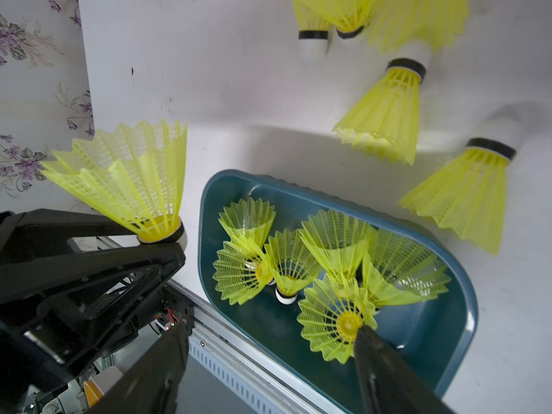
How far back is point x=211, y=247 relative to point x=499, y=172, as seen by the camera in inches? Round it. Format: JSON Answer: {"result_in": 5}
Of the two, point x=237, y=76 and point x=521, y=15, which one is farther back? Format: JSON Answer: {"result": "point x=237, y=76"}
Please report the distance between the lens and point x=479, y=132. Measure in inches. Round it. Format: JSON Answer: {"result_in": 6}
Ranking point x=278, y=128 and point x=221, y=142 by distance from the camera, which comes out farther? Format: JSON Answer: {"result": "point x=221, y=142"}
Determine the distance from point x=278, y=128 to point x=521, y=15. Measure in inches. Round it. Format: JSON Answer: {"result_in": 7}
